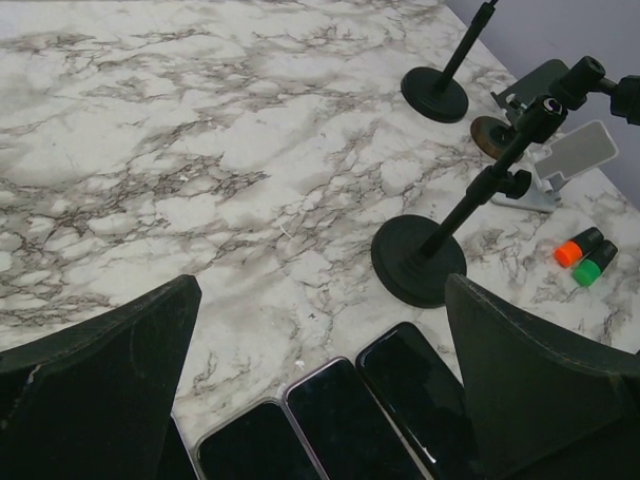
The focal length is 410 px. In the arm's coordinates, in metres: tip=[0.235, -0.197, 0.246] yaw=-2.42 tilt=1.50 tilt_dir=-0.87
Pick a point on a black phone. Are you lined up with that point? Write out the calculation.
Black phone: pixel (402, 368)
Going straight down, the gripper lands at: (245, 414)
Offset right in the image ~ 0.137 m
Offset up in the image ~ 0.048 m
Image right, in the arm's axes = (cos(yaw), sin(yaw)) = (cos(-2.42), sin(-2.42)) = (-0.751, -0.661)
Image up, in the arm's axes = (-sin(yaw), cos(yaw)) = (0.661, -0.751)
Move = offset right * image right + offset up * image up = 0.137 * (-0.751, -0.661) + 0.048 * (0.661, -0.751) = (-0.071, -0.127) m
Goal = tip + move = (0.235, -0.197) + (-0.071, -0.127) = (0.164, -0.324) m
Length of the move = sqrt((-0.071)**2 + (-0.127)**2) = 0.145 m
Lined up (within 0.02 m)? 0.145 >= 0.02, so no
